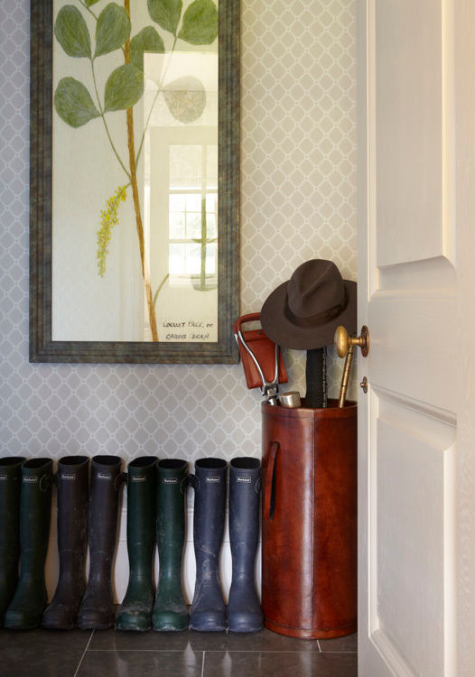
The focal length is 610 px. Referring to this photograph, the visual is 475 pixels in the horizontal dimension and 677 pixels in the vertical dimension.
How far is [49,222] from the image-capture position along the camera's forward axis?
7.85 ft

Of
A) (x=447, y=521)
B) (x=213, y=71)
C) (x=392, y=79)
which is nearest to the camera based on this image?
(x=447, y=521)

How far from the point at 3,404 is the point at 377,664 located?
1778 mm

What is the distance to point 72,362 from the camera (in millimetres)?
2410

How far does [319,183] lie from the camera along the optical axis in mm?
2406

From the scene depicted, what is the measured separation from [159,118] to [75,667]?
194cm

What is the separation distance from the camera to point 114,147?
93.6 inches

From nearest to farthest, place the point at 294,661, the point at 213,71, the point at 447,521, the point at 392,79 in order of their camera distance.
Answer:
the point at 447,521 → the point at 392,79 → the point at 294,661 → the point at 213,71

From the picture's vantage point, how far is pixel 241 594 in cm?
218

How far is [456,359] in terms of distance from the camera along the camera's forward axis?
0.80 meters

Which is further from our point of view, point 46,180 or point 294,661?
point 46,180

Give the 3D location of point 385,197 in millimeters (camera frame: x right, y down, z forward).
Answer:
(277, -265, 1146)

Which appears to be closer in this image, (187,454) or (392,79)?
(392,79)

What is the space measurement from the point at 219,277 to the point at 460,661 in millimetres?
1758

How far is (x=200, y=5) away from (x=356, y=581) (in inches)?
87.0

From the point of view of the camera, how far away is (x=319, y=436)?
2053mm

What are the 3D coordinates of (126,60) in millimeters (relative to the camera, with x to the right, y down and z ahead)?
(-428, -1078, 2365)

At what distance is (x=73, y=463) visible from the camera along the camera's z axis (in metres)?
2.35

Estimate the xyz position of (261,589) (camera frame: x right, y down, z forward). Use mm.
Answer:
(88, 929, 2256)

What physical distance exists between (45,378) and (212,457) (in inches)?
29.0

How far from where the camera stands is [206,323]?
7.86 feet

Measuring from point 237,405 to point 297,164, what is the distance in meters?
0.98

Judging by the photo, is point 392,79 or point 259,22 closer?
point 392,79
